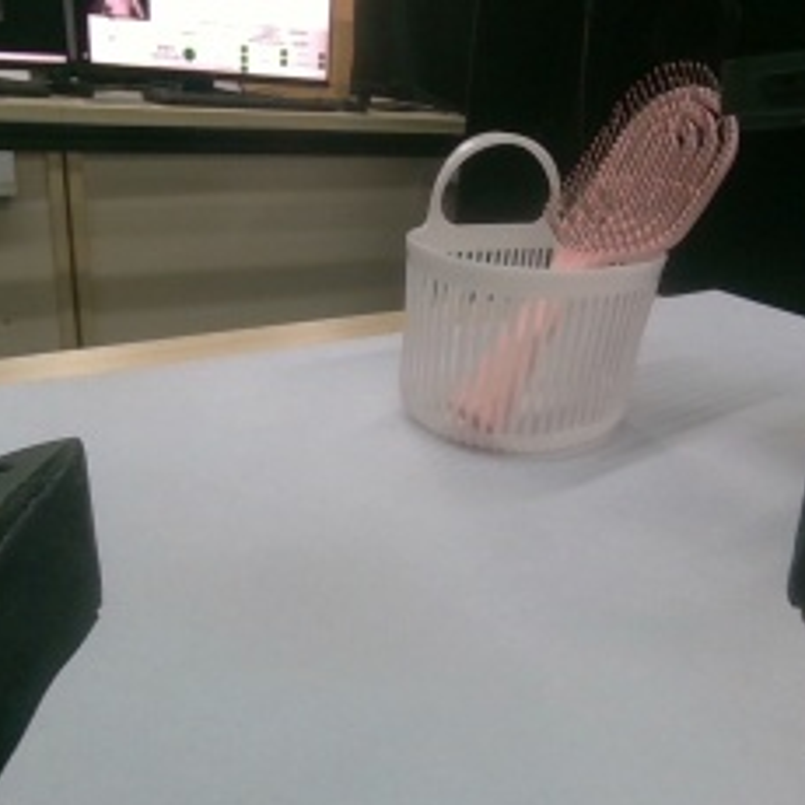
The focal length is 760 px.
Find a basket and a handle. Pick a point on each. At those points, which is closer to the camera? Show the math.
Basket: pixel (523, 330), depth ≈ 33.9 cm
Handle: pixel (456, 159), depth ≈ 37.4 cm
Compare the depths: 33.9 < 37.4
Closer to the camera: basket
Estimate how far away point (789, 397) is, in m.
0.471
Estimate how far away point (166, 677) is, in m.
0.225
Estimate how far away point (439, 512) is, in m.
0.319
